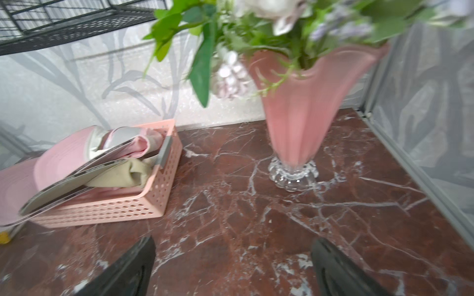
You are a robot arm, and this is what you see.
With 30 cm more along my pointing direction, would I still be short of the pink vase at (x=298, y=122)?
nope
on the wrist cam picture how far up or down is the pink vase at (x=298, y=122) from where the fingers aim
2.3 cm up
How far ahead of the fingertips is the beige cap at (x=122, y=174), measured along the gripper's pointing direction?
16.9 cm
how far left-right is the pink vase at (x=298, y=122) relative to the hand
8.1 cm right
Estimate the left/right move needed to align the gripper with the beige cap at (x=122, y=174).
18.6 cm left
